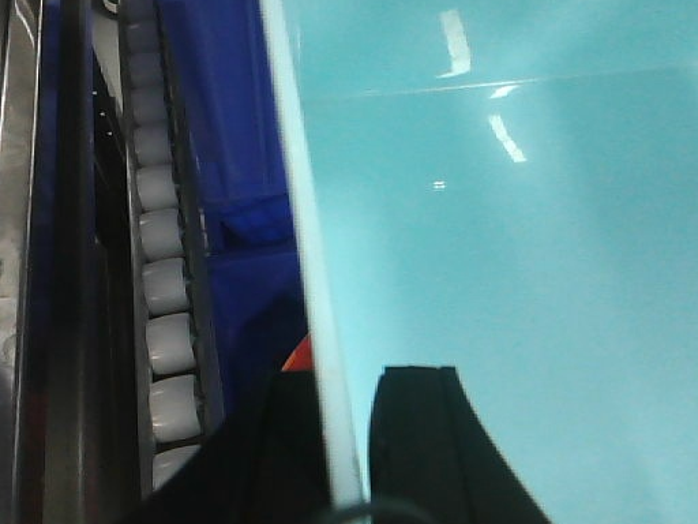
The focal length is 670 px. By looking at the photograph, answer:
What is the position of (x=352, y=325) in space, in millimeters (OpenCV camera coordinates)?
(1, 20, 216)

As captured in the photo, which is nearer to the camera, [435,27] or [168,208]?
[435,27]

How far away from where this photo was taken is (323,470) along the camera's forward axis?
8.8 centimetres

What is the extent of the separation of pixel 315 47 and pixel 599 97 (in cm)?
10.7

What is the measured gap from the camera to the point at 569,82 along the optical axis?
0.812 feet

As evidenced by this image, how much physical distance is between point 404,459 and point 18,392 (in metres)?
0.30

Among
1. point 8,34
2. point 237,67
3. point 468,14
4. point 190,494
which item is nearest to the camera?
point 190,494

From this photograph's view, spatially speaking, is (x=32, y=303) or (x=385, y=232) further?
(x=32, y=303)

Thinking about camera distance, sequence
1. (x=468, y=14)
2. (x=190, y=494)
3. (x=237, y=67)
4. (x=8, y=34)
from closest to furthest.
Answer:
(x=190, y=494) → (x=468, y=14) → (x=237, y=67) → (x=8, y=34)

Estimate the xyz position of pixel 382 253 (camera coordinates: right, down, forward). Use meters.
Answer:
(0.011, -0.003, 0.221)

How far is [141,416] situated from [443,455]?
0.942 ft

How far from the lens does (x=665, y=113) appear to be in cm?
24.5

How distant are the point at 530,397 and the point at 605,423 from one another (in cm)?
2.3

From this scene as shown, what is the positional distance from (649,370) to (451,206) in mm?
79

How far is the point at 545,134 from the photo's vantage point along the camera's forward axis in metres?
0.24

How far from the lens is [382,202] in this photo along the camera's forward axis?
225 millimetres

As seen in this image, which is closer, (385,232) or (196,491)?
(196,491)

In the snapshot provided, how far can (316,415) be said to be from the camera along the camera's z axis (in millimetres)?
97

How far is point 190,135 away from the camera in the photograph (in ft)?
1.40

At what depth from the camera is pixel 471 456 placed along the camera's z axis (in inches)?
3.35

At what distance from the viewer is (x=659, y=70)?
25.3cm

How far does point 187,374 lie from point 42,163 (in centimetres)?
16.4

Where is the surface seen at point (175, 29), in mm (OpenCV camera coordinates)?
(-81, -109, 308)
